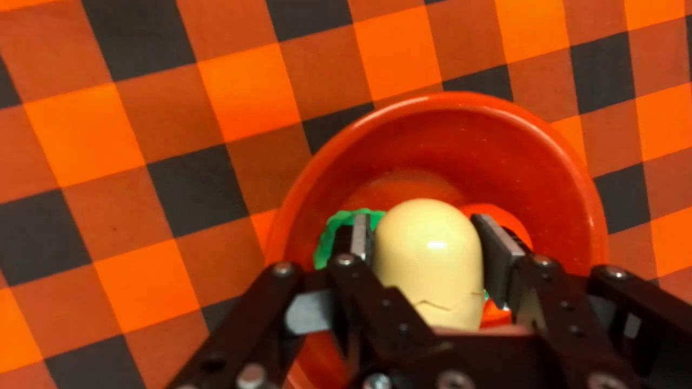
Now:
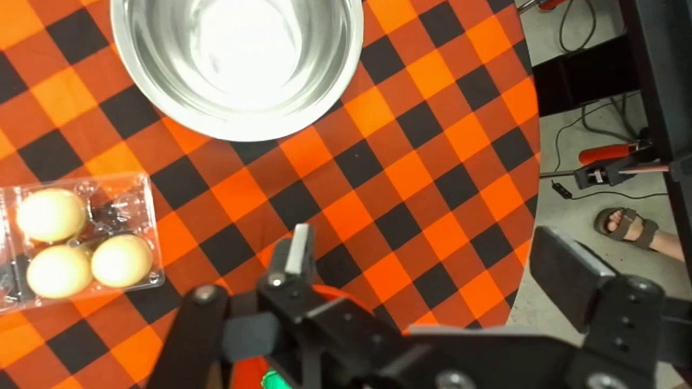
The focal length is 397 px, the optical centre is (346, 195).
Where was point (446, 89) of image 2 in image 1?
out of view
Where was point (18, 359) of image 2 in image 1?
out of view
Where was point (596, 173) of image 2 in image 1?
out of view
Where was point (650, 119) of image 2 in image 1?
out of view
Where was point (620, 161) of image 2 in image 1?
out of view
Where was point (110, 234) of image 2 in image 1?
out of view
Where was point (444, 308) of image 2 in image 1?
[615, 238]
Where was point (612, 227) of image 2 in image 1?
hidden
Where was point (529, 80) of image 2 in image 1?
out of view
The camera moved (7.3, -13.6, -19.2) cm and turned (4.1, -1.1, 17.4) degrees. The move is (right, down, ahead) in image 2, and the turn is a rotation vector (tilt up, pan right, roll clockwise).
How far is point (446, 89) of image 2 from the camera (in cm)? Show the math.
Match in image 1: out of view, so can't triangulate
Depth by eye: about 44.1 cm
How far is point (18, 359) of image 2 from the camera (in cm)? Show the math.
Match in image 1: out of view, so can't triangulate
Depth by eye: about 36.9 cm
